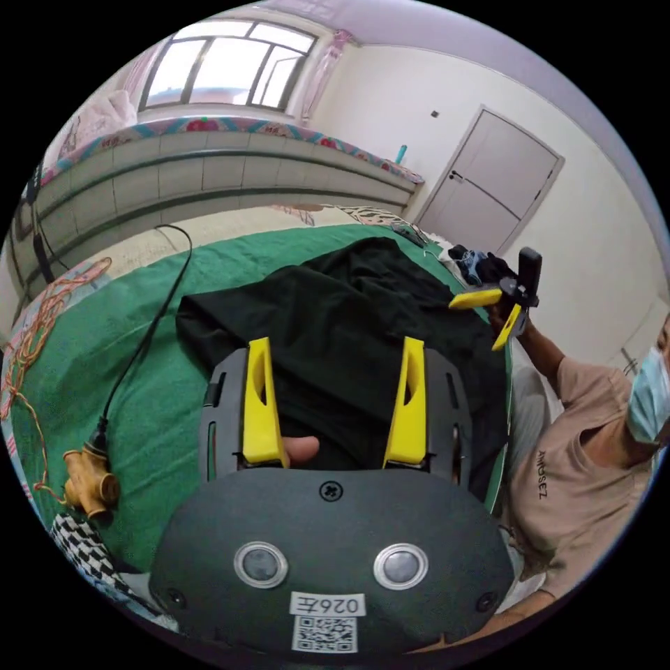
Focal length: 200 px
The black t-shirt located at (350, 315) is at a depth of 30.3 centimeters.
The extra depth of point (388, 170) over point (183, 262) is 109.3 centimeters.
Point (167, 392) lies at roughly 16.9 centimeters from the camera.
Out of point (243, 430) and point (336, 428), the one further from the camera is point (336, 428).
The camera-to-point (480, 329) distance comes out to 49.5 centimeters.
